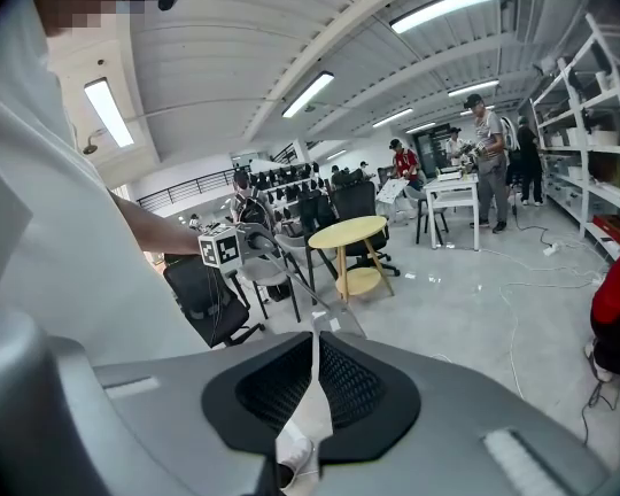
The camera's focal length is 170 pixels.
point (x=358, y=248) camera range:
1619 mm
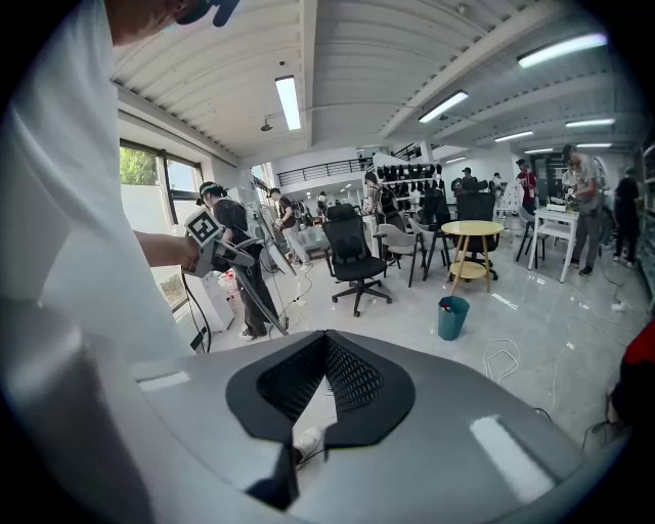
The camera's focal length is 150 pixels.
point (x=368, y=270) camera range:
1422 mm
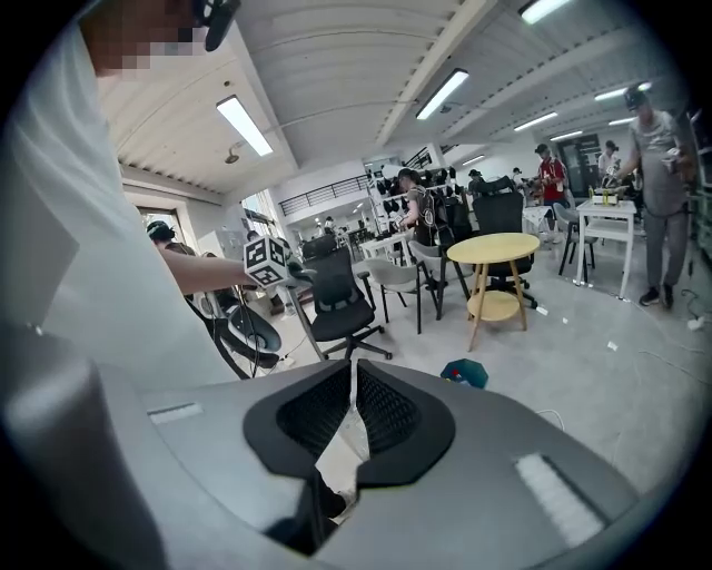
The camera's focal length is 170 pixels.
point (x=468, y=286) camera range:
1789 mm
